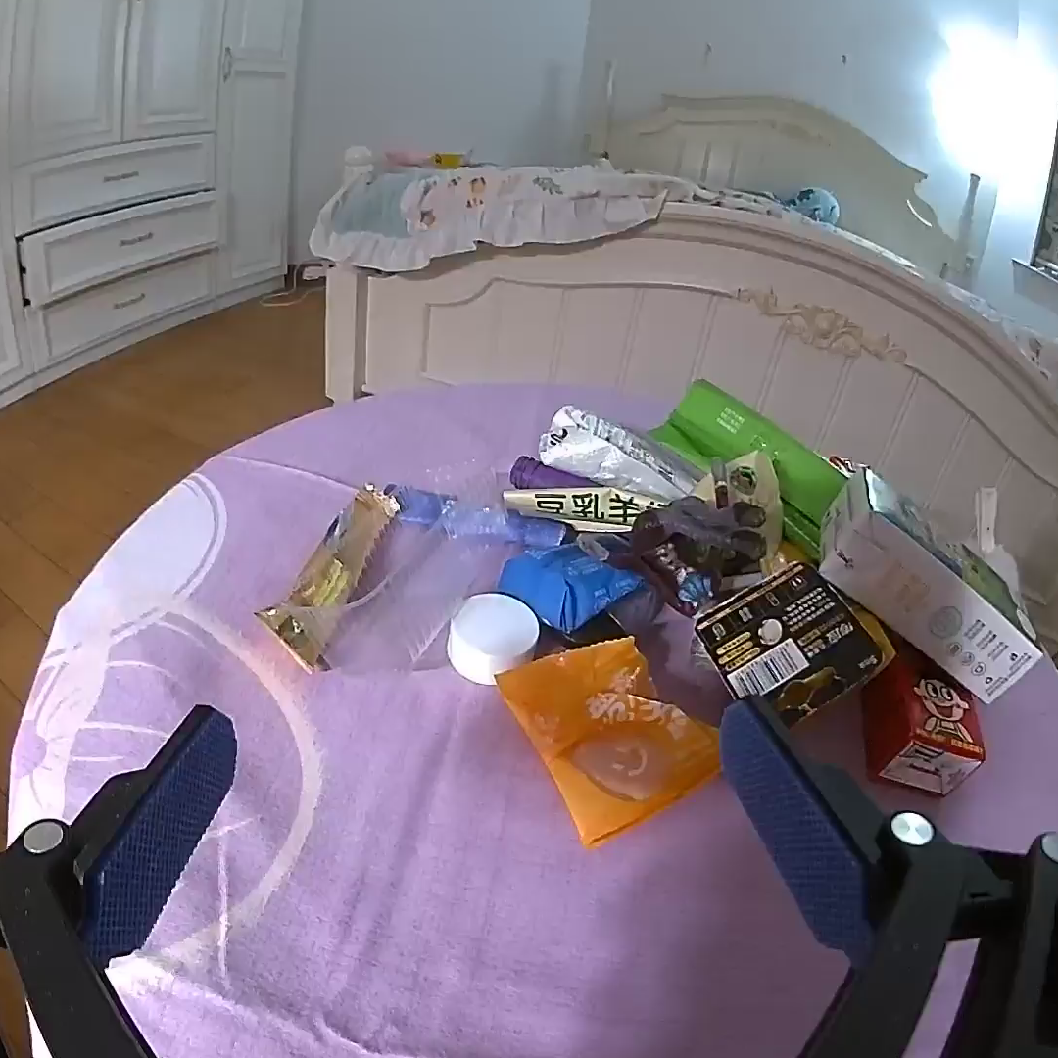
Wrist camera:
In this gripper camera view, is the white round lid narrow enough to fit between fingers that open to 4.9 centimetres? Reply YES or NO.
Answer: YES
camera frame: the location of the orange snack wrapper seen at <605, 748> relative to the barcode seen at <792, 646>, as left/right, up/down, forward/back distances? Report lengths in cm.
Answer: Left: 7.3 centimetres, down: 3.0 centimetres, back: 1.1 centimetres
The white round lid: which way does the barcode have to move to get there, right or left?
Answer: Left
